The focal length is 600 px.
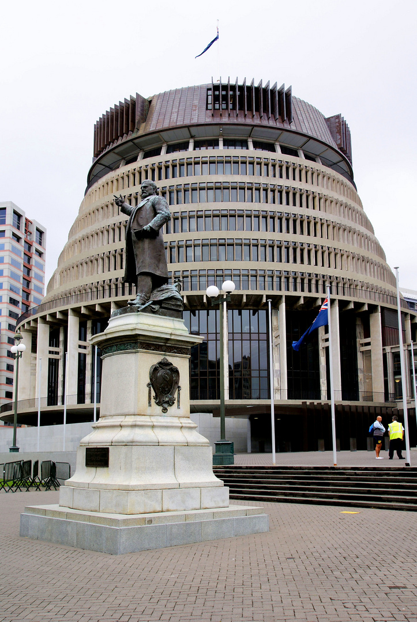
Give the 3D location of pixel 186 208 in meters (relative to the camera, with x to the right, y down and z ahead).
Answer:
(-2.18, -9.94, 58.06)

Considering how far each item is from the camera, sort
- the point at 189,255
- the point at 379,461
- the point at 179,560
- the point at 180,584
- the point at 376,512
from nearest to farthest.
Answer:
1. the point at 180,584
2. the point at 179,560
3. the point at 376,512
4. the point at 379,461
5. the point at 189,255

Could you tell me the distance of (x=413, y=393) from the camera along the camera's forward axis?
56.5 metres

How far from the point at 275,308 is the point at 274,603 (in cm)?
5041

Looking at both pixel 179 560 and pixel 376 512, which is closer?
pixel 179 560

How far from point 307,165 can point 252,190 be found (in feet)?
23.5

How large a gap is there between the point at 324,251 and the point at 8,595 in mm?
54158

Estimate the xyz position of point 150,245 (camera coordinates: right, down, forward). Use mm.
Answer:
(-1205, -1355, 12375)

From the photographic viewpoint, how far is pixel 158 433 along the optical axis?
10688 mm

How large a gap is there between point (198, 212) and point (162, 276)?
152ft

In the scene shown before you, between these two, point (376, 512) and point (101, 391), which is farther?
point (376, 512)

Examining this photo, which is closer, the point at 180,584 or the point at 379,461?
the point at 180,584

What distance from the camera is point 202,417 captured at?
3922cm

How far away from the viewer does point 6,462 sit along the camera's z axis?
3083cm

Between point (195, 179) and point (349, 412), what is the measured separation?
26760 mm

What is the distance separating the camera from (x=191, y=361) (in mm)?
53375

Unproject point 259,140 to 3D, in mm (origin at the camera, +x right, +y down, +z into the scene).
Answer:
(5397, -18184, 63594)

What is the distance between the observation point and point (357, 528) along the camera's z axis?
1172 centimetres

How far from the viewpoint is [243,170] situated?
59531mm

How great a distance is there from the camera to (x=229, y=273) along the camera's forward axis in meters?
55.1

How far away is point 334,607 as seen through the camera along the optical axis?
626 centimetres

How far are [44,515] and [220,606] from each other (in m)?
5.45

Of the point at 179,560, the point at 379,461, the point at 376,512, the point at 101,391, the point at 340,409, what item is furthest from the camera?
the point at 340,409
